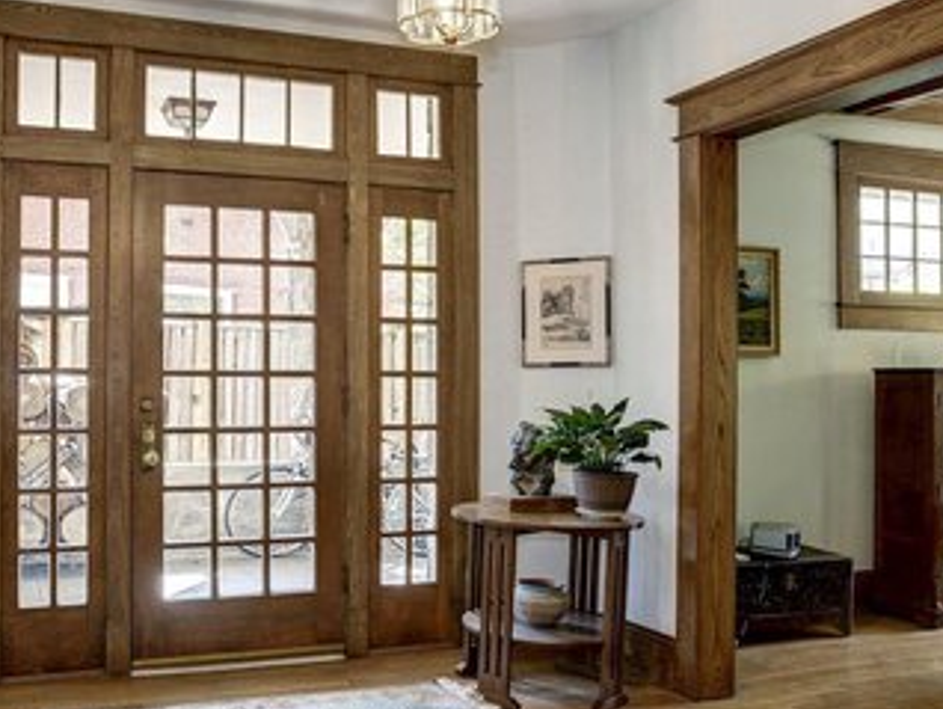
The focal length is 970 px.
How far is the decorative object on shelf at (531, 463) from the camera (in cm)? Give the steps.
Edge pixels: (529, 421), (531, 496)
Actual span: about 30.9 cm
Apparent span = sqrt((531 - 529)^2 + (496 - 421)^2) = 75 px
Distance from the camera = focal length * actual span / apparent span = 970 * 30.9 / 75 = 399.6 cm
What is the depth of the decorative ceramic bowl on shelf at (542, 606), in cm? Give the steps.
Edge pixels: (514, 602), (569, 602)
Actual span: about 22.7 cm
Apparent span = 569 - 514 = 55 px
Distance from the camera = focal length * actual span / apparent span = 970 * 22.7 / 55 = 400.3 cm
